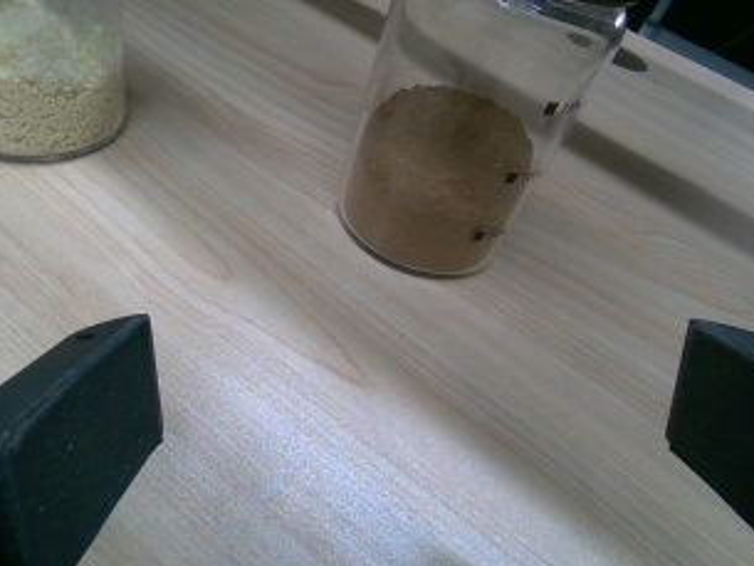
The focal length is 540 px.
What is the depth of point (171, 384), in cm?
12.5
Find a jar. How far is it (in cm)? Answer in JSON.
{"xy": [488, 65], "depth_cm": 12.6}
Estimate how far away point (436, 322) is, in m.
0.160
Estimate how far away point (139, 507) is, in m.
0.105
